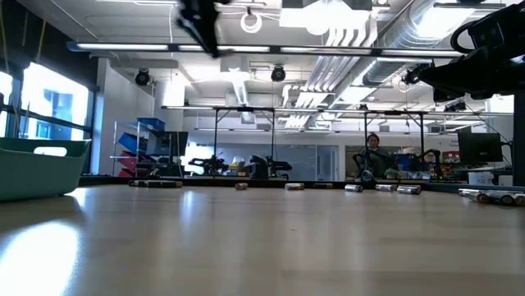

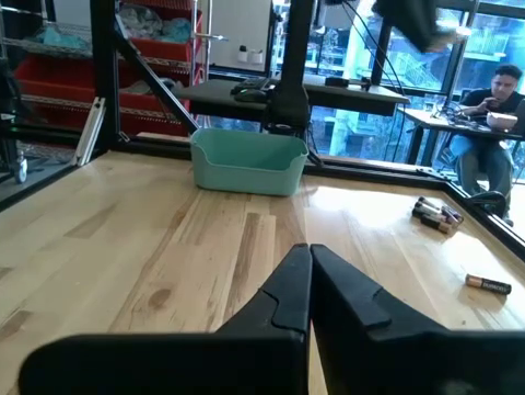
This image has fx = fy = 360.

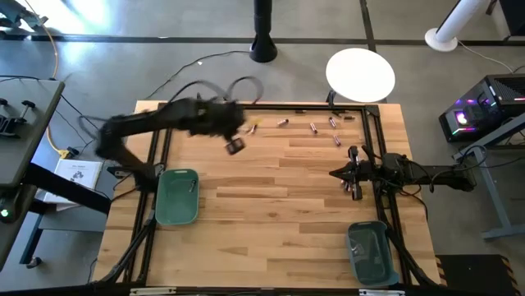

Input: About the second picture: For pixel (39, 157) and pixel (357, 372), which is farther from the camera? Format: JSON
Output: {"result": "pixel (39, 157)"}
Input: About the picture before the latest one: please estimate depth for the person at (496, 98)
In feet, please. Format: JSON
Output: {"result_ft": 8.1}
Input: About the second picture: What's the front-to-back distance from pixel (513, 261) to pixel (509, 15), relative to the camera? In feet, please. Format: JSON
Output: {"result_ft": 8.9}
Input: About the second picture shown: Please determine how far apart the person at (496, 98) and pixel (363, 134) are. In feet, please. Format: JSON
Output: {"result_ft": 3.5}
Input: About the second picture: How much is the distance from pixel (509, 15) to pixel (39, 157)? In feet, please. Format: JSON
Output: {"result_ft": 13.8}
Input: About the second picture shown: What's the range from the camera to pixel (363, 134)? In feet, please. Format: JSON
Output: {"result_ft": 10.4}
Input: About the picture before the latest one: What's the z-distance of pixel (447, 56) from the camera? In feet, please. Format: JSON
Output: {"result_ft": 11.0}
